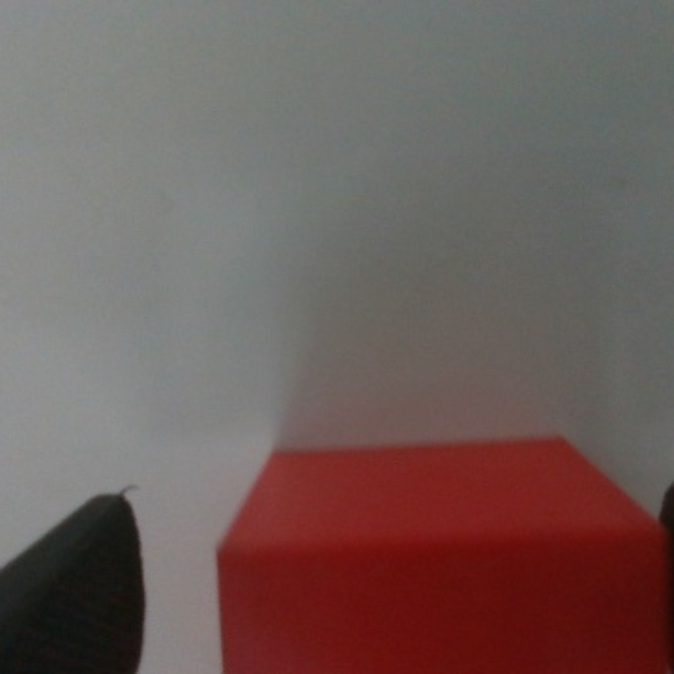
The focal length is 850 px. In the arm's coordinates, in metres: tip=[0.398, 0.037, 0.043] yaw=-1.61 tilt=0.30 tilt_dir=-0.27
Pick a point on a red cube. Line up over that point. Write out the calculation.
Red cube: pixel (435, 551)
Going straight down, the gripper lands at: (396, 558)
Error right in the picture: about 0.003 m
Error up in the picture: about 0.006 m
Picture right, in the arm's axes = (cos(yaw), sin(yaw)) = (cos(-1.61), sin(-1.61)) = (-0.039, -0.999)
Picture up, in the arm's axes = (-sin(yaw), cos(yaw)) = (0.999, -0.039)
Move = error right * picture right + error up * picture up = 0.003 * (-0.039, -0.999) + 0.006 * (0.999, -0.039) = (0.006, -0.003) m
Goal = tip + move = (0.398, 0.037) + (0.006, -0.003) = (0.404, 0.034) m
Length of the move = sqrt(0.006^2 + (-0.003)^2) = 0.007 m
Lined up to begin with (within 0.02 m)? 0.007 < 0.02, so yes
